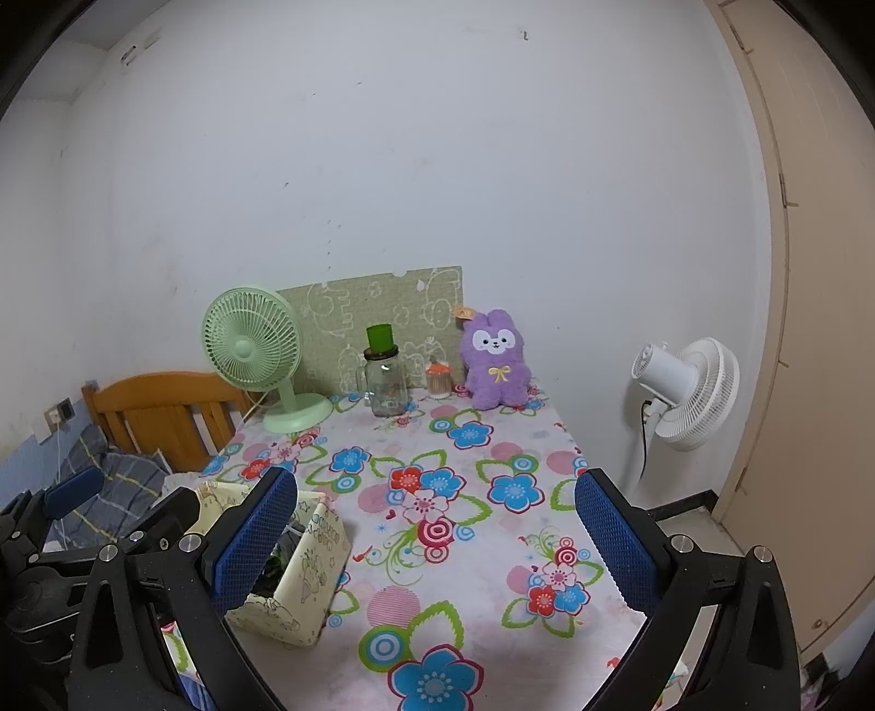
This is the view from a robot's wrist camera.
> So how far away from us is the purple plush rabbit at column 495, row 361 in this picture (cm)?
67.7 cm
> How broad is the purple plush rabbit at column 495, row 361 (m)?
0.126 m
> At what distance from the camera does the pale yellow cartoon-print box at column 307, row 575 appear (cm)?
25.8 cm
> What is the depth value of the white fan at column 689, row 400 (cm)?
60.8 cm
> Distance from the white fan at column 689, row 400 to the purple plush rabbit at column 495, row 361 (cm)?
47.2 cm
